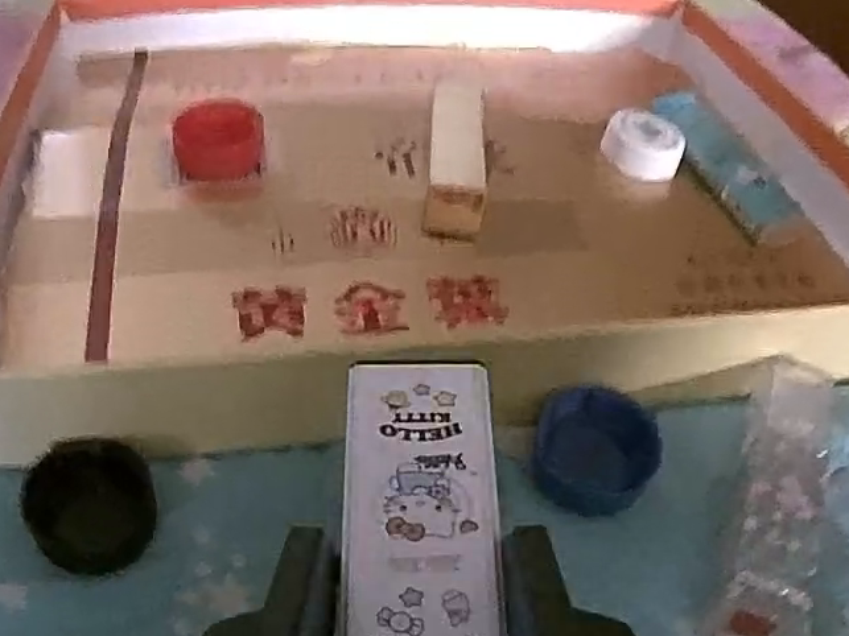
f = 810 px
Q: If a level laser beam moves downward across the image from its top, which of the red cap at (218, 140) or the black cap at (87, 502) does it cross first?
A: the red cap
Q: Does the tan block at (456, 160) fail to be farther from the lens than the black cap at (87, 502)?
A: no
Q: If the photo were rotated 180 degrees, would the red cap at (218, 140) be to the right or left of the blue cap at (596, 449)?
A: right
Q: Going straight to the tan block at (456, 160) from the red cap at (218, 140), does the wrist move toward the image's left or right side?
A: right
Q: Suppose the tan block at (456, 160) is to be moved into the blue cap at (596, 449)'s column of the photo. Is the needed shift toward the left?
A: no
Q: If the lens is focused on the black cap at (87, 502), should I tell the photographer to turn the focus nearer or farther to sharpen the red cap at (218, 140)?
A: farther
